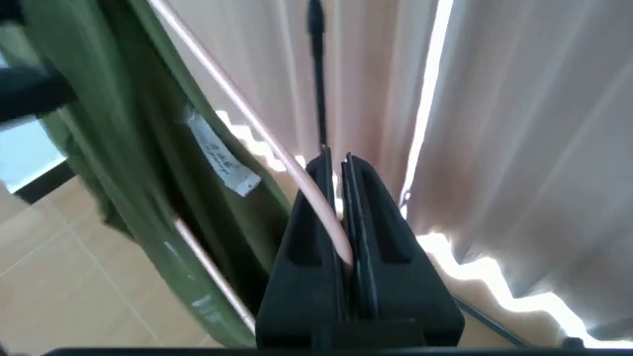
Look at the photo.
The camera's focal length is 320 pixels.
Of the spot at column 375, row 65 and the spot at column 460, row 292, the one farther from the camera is the spot at column 460, row 292.
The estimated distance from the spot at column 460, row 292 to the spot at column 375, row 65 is 28.6 in.
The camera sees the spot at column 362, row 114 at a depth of 31.6 in.
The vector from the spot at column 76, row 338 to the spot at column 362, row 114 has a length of 46.1 in.
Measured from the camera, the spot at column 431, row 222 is 39.6 in away.
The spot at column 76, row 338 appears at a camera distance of 41.6 in.
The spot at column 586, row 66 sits 18.5 in from the camera.
